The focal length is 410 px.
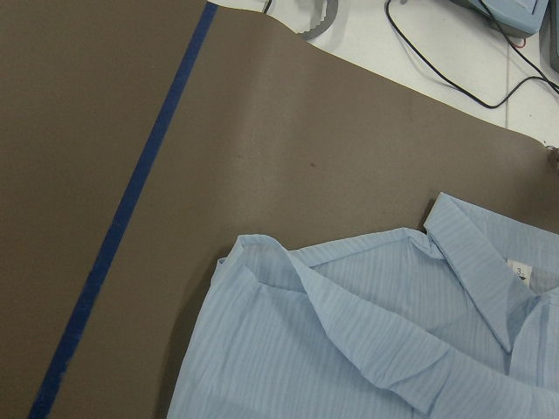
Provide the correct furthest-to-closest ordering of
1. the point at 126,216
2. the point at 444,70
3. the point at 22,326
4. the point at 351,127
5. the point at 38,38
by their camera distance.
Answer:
the point at 444,70 → the point at 351,127 → the point at 38,38 → the point at 126,216 → the point at 22,326

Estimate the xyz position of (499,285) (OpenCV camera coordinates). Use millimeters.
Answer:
(186, 62, 344)

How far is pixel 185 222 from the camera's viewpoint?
28.4 cm

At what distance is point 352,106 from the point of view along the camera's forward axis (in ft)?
1.183

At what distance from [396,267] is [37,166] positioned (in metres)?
0.268

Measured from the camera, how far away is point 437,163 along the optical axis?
0.369m

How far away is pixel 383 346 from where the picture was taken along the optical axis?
297 mm

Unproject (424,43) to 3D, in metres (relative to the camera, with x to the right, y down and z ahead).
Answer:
(0.202, -0.235, 0.564)

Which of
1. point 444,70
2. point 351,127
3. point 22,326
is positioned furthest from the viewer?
point 444,70

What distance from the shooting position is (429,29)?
57.5 cm

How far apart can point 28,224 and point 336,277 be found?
0.211 metres

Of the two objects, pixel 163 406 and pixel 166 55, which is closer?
pixel 163 406

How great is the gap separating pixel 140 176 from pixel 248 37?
0.520 ft

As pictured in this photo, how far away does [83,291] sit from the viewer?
25.1 cm

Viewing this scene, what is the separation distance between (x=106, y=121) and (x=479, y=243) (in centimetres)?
31.2

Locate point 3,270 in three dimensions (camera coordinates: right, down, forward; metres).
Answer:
(-0.165, 0.035, 0.242)

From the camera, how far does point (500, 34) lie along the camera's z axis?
2.028 feet

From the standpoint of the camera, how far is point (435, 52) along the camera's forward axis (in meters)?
0.565

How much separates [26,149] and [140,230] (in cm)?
9.1

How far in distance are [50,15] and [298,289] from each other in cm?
27.5

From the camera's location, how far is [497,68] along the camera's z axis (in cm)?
59.3

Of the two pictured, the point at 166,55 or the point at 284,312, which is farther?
the point at 166,55
